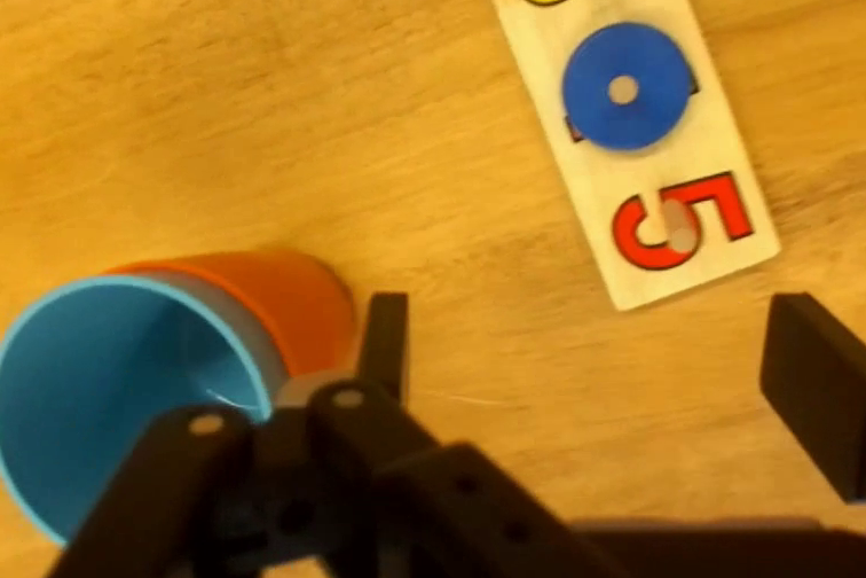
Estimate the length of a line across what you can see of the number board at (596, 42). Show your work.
Actual size ≈ 5.5 cm
Opposite edges: (521, 73), (691, 4)
Size in pixels = sqrt((691 - 521)^2 + (73 - 4)^2) = 183 px
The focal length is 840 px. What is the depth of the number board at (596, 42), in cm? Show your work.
Distance = focal length * actual size / size in pixels = 840 * 5.5 / 183 = 25.2 cm
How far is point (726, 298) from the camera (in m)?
0.276
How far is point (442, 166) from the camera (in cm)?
28.6
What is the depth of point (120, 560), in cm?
8.6
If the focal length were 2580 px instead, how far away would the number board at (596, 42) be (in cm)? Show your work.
Distance = focal length * actual size / size in pixels = 2580 * 5.5 / 183 = 77.5 cm
